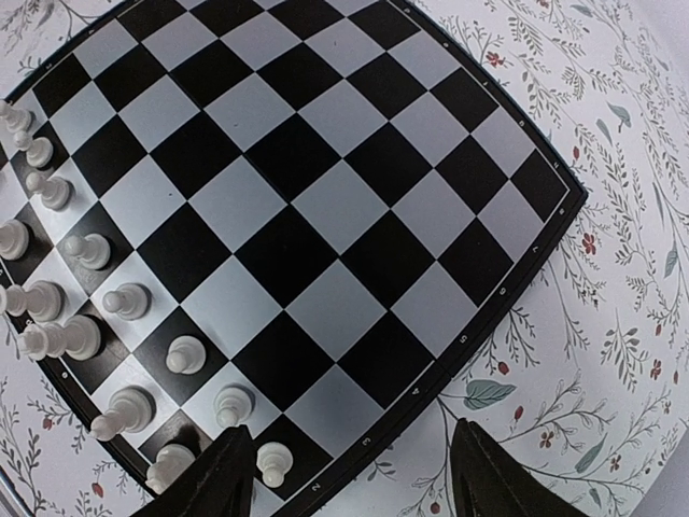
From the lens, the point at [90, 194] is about 14.0 centimeters away.
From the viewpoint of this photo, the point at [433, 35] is 18.4 centimeters away.
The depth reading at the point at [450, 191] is 17.1 centimeters.
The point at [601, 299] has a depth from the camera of 20.1 centimeters.
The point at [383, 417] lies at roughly 15.2 centimeters from the camera.
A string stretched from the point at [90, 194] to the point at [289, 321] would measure 11.0 centimeters.
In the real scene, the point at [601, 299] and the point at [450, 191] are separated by 13.6 centimeters, point to point.
